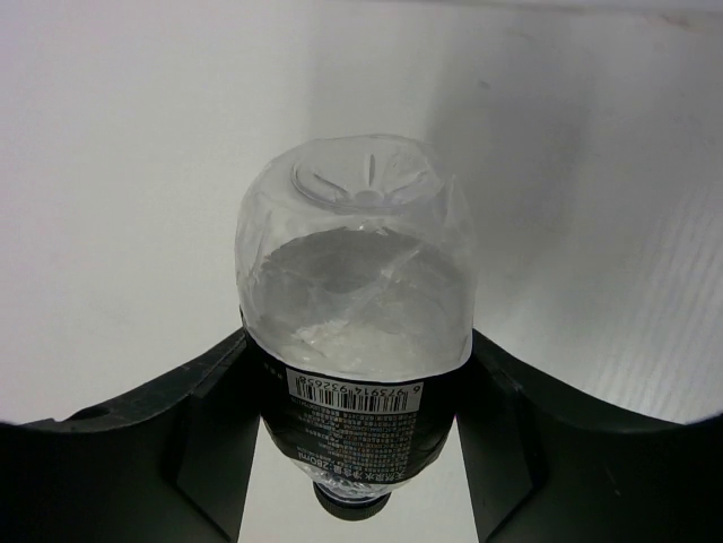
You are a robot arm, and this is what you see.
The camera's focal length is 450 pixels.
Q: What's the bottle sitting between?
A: the two black gripper fingers
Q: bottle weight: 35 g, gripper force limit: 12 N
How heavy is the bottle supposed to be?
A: The bottle is listed at 35 g.
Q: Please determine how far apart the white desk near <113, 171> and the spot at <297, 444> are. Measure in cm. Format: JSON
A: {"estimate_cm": 23.3}
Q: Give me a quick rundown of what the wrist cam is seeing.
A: A clear plastic bottle with a black label and black cap is held between two black gripper fingers, with its base pointing toward the top of the image. The background is a plain white or light grey surface with some soft shadows.
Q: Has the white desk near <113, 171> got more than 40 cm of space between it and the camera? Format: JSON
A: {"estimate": false}
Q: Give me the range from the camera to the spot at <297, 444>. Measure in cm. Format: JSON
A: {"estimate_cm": 11.3}
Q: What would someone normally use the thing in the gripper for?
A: holding a drink
